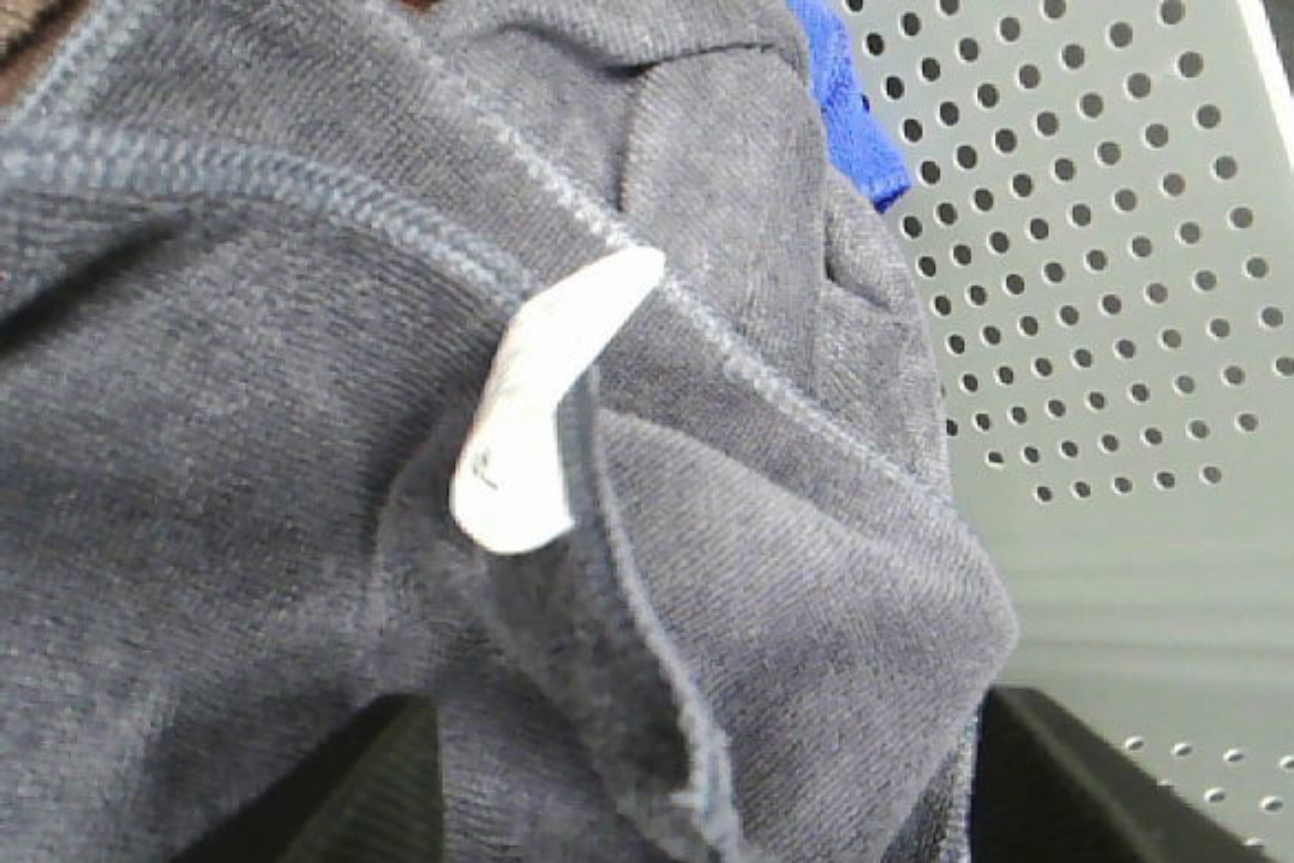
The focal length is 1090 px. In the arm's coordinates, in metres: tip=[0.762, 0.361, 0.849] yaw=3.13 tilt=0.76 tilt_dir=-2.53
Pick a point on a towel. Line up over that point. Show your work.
Towel: pixel (286, 443)
Going straight down, the gripper lands at: (545, 725)
Gap right in the image: about -0.032 m
Gap up in the image: about 0.037 m
Image right, in the arm's axes = (cos(yaw), sin(yaw)) = (cos(3.13), sin(3.13)) = (-1.000, 0.012)
Image up, in the arm's axes = (-sin(yaw), cos(yaw)) = (-0.012, -1.000)
Move = gap right * image right + gap up * image up = -0.032 * (-1.000, 0.012) + 0.037 * (-0.012, -1.000) = (0.032, -0.037) m
Target = tip + move = (0.762, 0.361) + (0.032, -0.037) = (0.794, 0.324) m
Distance to move = sqrt(0.032^2 + (-0.037)^2) = 0.049 m
Lined up already (within 0.02 m)? 0.049 >= 0.02, so no
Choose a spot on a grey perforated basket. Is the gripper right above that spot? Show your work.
Grey perforated basket: pixel (1151, 335)
Going straight down, the gripper lands at: (545, 725)
Gap right in the image: about 0.144 m
Gap up in the image: about 0.071 m
Image right, in the arm's axes = (cos(yaw), sin(yaw)) = (cos(3.13), sin(3.13)) = (-1.000, 0.012)
Image up, in the arm's axes = (-sin(yaw), cos(yaw)) = (-0.012, -1.000)
Move = gap right * image right + gap up * image up = 0.144 * (-1.000, 0.012) + 0.071 * (-0.012, -1.000) = (-0.145, -0.069) m
Target = tip + move = (0.762, 0.361) + (-0.145, -0.069) = (0.617, 0.292) m
Distance to move = sqrt((-0.145)^2 + (-0.069)^2) = 0.161 m
Lined up (within 0.02 m)? 0.161 >= 0.02, so no
